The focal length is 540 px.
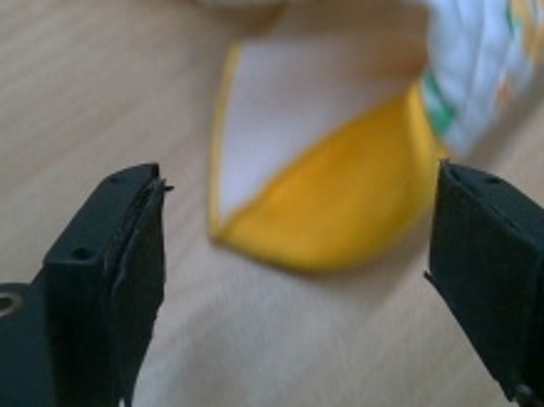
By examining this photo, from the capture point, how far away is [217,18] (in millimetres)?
188

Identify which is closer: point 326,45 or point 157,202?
point 157,202

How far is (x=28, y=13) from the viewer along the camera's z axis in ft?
0.61

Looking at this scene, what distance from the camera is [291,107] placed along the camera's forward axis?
164 mm

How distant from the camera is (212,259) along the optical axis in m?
0.15

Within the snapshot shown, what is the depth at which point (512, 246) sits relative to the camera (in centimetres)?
7.9

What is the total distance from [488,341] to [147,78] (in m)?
0.13

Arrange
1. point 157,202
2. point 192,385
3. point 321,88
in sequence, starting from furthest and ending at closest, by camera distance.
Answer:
point 321,88, point 192,385, point 157,202

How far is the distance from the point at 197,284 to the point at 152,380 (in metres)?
0.03

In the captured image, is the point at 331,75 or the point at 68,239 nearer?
the point at 68,239

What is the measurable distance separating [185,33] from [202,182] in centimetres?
6.0

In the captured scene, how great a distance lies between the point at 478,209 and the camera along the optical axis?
8.8cm

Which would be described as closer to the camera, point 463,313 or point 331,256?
point 463,313

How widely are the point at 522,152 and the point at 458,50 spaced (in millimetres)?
47

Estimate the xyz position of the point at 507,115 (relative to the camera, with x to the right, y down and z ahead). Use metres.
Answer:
(0.074, -0.028, 0.173)

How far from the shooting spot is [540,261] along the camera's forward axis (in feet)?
0.24

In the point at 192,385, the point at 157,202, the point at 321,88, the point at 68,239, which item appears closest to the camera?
the point at 68,239

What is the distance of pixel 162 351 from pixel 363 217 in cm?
6.3

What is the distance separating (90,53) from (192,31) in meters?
0.04

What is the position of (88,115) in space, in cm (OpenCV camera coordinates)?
(-5.9, -2.8, 16.8)

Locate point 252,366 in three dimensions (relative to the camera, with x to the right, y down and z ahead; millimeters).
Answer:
(-5, 40, 136)

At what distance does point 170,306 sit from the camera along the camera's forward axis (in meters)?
0.14

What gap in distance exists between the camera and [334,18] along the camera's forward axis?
0.17 metres
